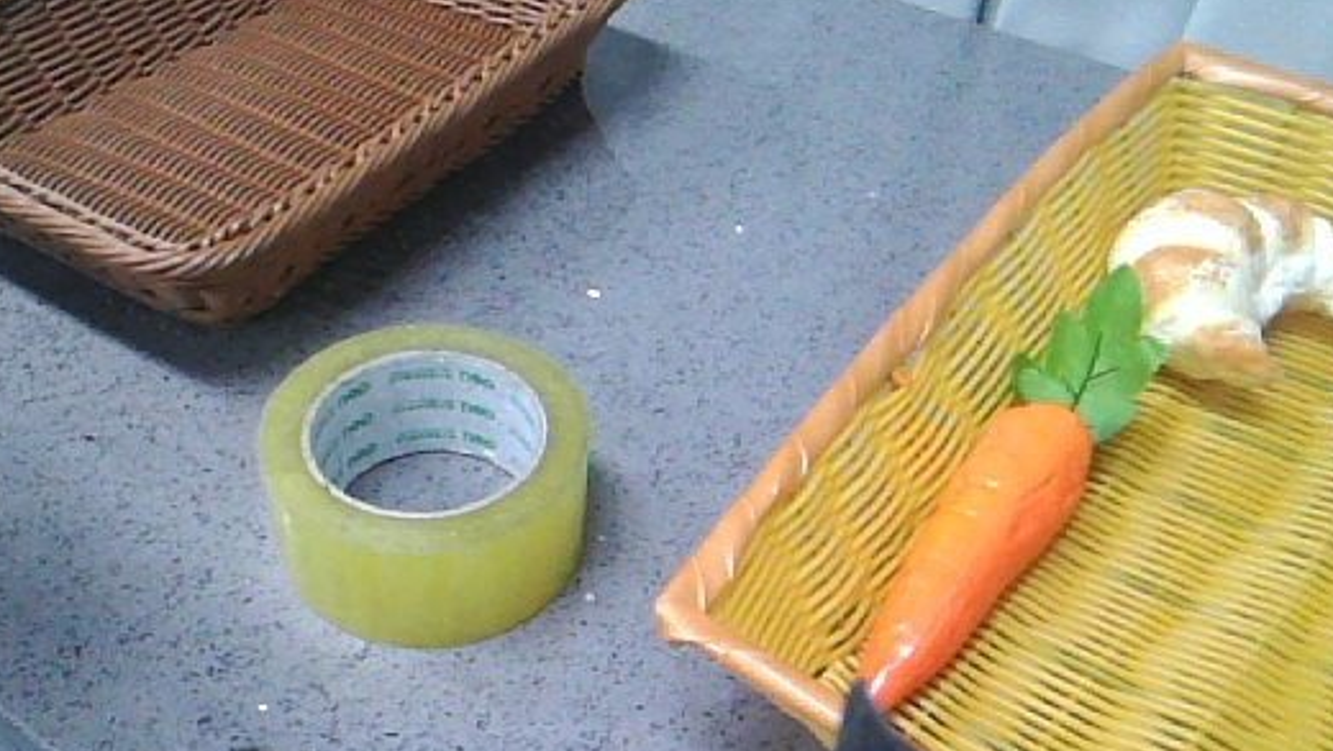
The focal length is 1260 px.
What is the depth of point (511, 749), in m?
0.388
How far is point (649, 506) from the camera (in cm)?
46.1
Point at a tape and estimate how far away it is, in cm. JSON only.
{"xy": [447, 577], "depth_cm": 39.1}
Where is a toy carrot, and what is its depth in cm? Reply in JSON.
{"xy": [1003, 508], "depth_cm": 40.6}
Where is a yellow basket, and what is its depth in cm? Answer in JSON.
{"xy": [1157, 695], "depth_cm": 39.4}
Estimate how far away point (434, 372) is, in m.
0.451
